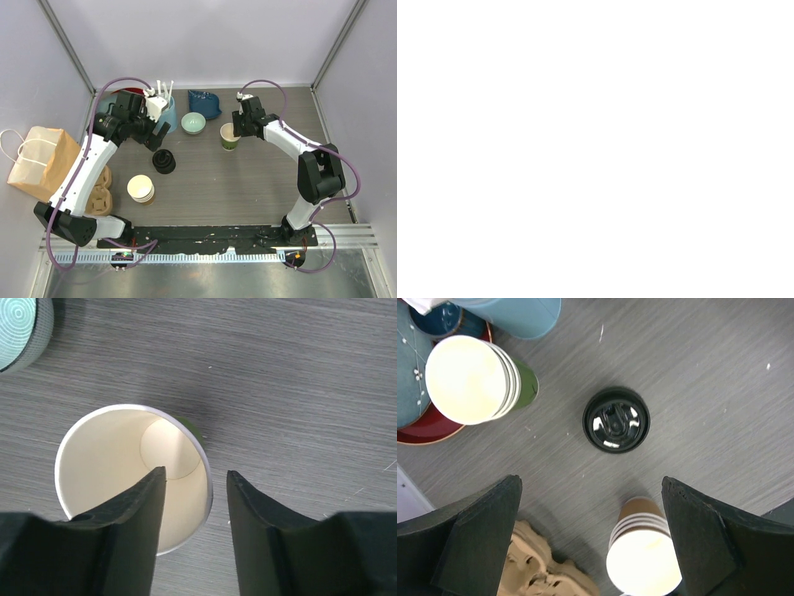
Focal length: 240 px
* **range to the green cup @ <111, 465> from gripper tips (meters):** 0.068
